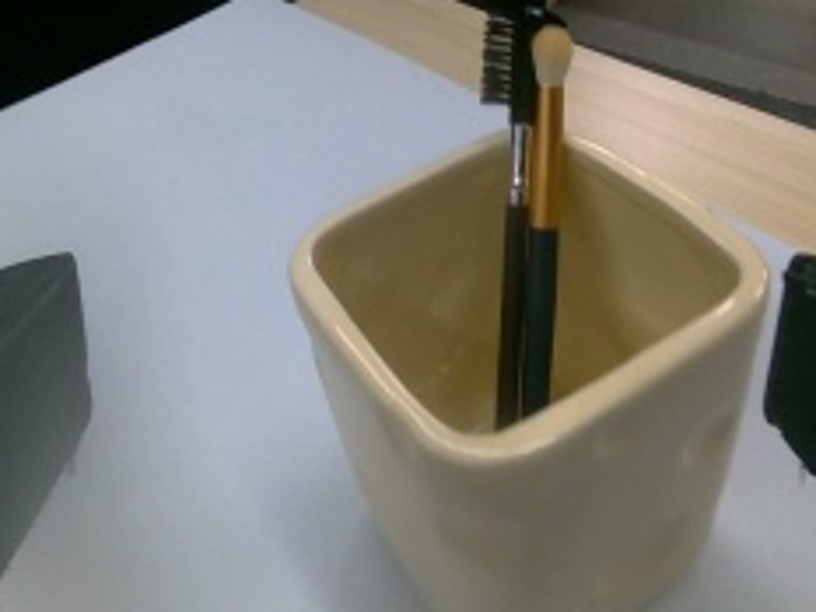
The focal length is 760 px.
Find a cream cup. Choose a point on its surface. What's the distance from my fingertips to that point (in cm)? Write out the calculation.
Where the fingertips would meet: at (419, 279), depth: about 11.2 cm
Cream cup: at (530, 431), depth: about 13.0 cm
Forward = object depth - fingertip depth = 13.0 - 11.2 = 1.8 cm
Right of the fingertips: about 2.1 cm
Down from the fingertips: about 2.7 cm
Total distance = sqrt(forward^2 + right^2 + down^2) = sqrt(1.8^2 + 2.1^2 + 2.7^2) = 3.9 cm
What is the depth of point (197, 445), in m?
0.276
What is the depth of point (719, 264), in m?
0.156
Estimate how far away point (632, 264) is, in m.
0.186
